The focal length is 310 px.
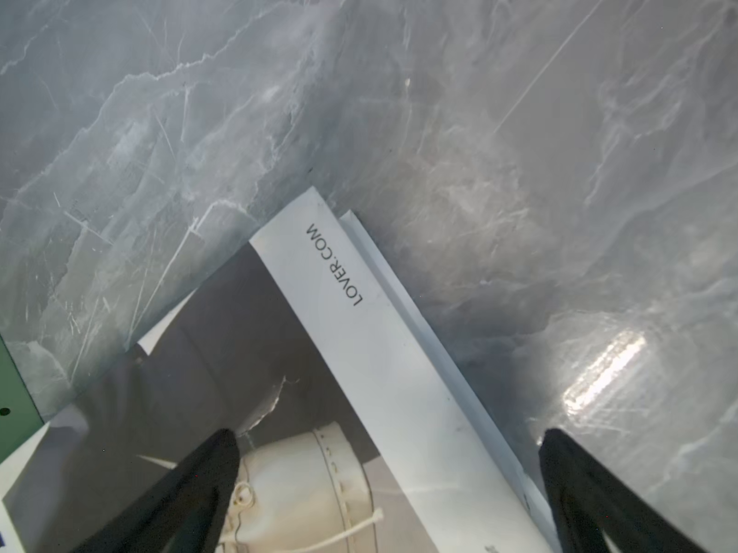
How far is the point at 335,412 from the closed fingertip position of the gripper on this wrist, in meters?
0.026

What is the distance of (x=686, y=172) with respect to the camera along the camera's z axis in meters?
0.109

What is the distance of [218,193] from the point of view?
184 mm

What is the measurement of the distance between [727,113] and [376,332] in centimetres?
14.8

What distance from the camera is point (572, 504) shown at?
0.080 metres

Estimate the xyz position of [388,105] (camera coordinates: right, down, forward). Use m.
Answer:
(0.010, -0.077, 0.147)

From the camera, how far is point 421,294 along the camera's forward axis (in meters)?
0.146

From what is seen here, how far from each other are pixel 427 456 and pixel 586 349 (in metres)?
0.078

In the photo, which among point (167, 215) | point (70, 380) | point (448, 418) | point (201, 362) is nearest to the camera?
point (448, 418)

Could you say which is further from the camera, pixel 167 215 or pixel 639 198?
pixel 167 215

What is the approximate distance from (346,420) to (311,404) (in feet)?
0.048

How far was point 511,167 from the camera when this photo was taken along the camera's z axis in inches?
5.12

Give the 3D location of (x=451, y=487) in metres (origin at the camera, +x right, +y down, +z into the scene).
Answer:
(0.028, 0.066, 0.104)

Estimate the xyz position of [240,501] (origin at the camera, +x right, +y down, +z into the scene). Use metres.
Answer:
(-0.050, 0.083, 0.129)

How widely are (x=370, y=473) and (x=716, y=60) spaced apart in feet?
0.621

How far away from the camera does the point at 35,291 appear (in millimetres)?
245

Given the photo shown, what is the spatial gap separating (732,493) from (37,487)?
291 millimetres

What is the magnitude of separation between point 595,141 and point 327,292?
121 millimetres

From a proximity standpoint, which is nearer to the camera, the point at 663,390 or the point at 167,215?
the point at 663,390

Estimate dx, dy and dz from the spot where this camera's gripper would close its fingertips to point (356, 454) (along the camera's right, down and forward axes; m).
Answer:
(-0.009, 0.012, 0.019)

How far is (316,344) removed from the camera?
11.8cm

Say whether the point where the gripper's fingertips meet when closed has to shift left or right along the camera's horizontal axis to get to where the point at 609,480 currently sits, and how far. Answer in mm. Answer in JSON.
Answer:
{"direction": "right", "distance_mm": 50}

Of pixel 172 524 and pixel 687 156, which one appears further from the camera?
pixel 687 156

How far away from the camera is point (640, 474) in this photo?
0.119 metres

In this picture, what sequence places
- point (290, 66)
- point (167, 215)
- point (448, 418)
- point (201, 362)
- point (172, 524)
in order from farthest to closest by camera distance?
point (167, 215)
point (290, 66)
point (201, 362)
point (448, 418)
point (172, 524)

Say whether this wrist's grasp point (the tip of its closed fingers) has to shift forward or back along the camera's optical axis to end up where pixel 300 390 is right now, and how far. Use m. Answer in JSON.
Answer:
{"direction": "forward", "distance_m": 0.025}

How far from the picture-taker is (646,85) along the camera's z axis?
0.112 m
